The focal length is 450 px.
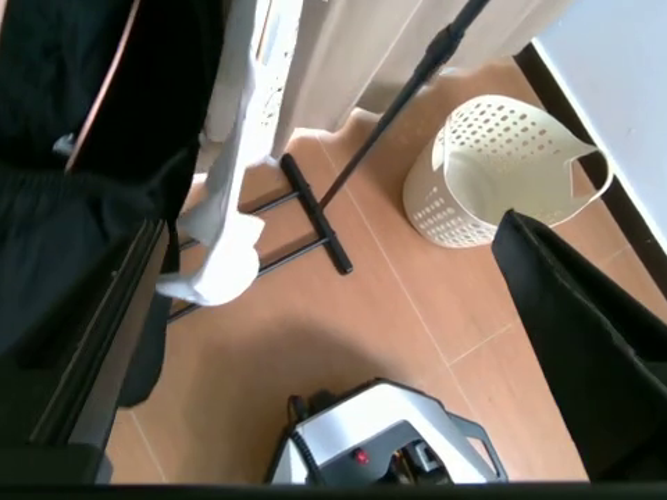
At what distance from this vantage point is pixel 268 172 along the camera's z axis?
1367mm

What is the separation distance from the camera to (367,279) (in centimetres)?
135.8

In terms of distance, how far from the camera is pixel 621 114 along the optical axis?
1.457 meters

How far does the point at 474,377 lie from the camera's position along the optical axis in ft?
4.456

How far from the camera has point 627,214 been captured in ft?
5.144

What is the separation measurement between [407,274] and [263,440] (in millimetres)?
636

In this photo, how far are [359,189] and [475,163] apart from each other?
394mm

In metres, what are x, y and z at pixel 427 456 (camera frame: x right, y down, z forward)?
(0.221, 0.494, 1.087)

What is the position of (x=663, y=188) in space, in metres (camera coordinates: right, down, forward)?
(0.998, -0.188, 1.442)

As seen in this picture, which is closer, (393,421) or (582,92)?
(393,421)

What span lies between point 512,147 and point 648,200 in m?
0.509

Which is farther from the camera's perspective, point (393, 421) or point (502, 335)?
point (502, 335)

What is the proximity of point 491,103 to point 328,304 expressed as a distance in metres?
0.704

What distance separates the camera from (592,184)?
51.87 inches

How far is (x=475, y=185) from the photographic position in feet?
4.849

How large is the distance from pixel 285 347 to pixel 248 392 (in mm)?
155

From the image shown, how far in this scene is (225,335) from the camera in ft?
3.988

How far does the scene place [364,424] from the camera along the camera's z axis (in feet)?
3.282

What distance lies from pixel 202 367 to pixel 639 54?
59.50 inches

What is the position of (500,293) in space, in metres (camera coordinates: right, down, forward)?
(0.524, 0.139, 1.462)
